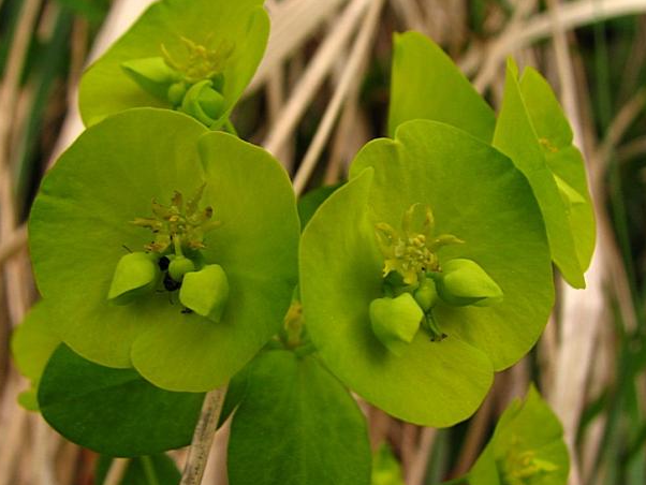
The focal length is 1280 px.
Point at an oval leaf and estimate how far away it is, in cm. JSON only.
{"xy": [299, 458], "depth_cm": 9.1}
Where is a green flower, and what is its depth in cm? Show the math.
Location: (407, 264)
Edge pixels: (402, 419), (445, 127)
Span in the image = √((445 - 402)² + (419 - 127)²) = 295 px
Physical span ≈ 2.0 cm
Distance = focal length × physical span / span in the image = 1280 × 2.0 / 295 = 8.7 cm
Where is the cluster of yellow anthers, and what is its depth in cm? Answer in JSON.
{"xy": [411, 247], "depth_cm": 8.7}
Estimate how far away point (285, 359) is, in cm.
9.4
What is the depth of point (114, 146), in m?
0.085
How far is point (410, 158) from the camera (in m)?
0.087
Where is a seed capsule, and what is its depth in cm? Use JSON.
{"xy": [467, 284], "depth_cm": 8.5}
